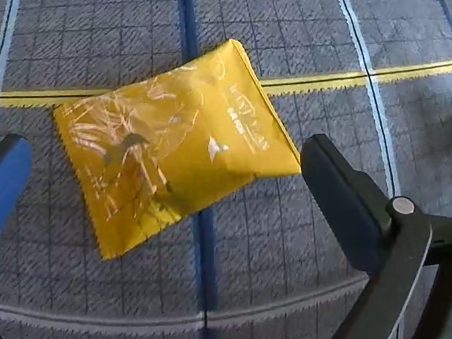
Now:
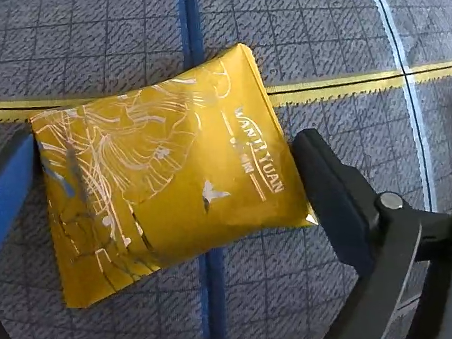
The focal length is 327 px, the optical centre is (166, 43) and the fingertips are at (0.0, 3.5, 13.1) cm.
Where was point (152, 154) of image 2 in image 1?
[168, 121]
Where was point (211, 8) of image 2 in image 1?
[205, 19]
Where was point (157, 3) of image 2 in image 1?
[161, 14]
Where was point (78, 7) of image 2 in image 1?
[97, 16]
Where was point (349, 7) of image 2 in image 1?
[321, 19]
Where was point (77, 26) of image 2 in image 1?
[96, 31]
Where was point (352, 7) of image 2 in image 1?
[324, 19]
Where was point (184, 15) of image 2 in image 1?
[183, 24]
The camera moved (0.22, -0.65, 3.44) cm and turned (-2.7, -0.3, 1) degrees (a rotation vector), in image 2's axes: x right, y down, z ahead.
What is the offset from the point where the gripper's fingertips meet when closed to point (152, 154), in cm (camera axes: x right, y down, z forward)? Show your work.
In image 1: (168, 121)
Lens distortion: small
Corrected for the turn = (168, 121) rotated by (2.7, 0.3, -1) degrees = (171, 105)
Parallax in y = 105 - 154 = -49 px
Pixels from centre = 105 - 43 = 62 px
Depth = (focal length * move down - pixels from centre * move ahead) / parallax = (327 * (-0.65) - 62 * 3.44) / (-49) = (-212.55 - 213.28) / (-49) = -425.83 / (-49) = 8.7 cm
Right of the camera ≈ -0.4 cm
Down from the camera ≈ 3.1 cm
Offset = (right, down, depth) - fingertips = (-0.4, 3.1, 8.7) - (0.0, 3.5, 13.1) = (-0.4, -0.4, -4.4) cm
Between the fingers? maybe
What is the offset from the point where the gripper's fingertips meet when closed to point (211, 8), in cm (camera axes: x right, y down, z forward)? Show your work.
In image 1: (205, 19)
Lens distortion: small
Corrected for the turn = (205, 19) rotated by (2.7, 0.3, -1) degrees = (206, 3)
Parallax in x = 206 - 211 = -5 px, too small to triangulate
Depth by eye ≈ 14.0 cm
Right of the camera = (x - centre x) * depth / focal length = (211 - 166) * 14.0 / 327 = 1.9 cm
Down from the camera = (y - centre y) * depth / focal length = (8 - 43) * 14.0 / 327 = -1.5 cm
Offset = (right, down, depth) - fingertips = (1.9, -1.5, 14.0) - (0.0, 3.5, 13.1) = (1.9, -5.0, 0.9) cm
Between the fingers? no
